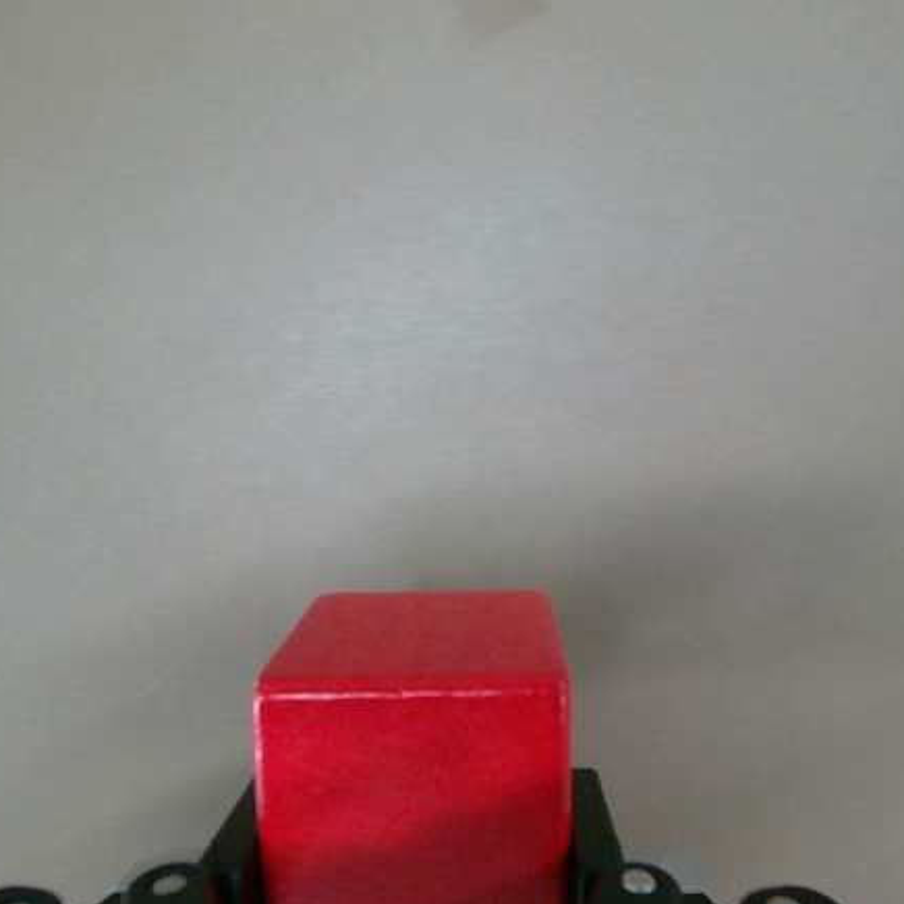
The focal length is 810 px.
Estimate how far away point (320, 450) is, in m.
0.225
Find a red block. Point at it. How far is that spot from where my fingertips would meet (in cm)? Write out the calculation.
Where the fingertips would meet: pixel (424, 810), depth ≈ 16.4 cm
Red block: pixel (411, 714), depth ≈ 11.1 cm
Ahead = object depth − fingertip depth = 11.1 − 16.4 = -5.3 cm
Right of the fingertips ≈ 0.2 cm
Down from the fingertips ≈ -3.4 cm
Distance = √(ahead² + right² + down²) = √((-5.3)² + 0.2² + (-3.4)²) = 6.3 cm
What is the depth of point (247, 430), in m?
0.224
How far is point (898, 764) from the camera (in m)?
0.235
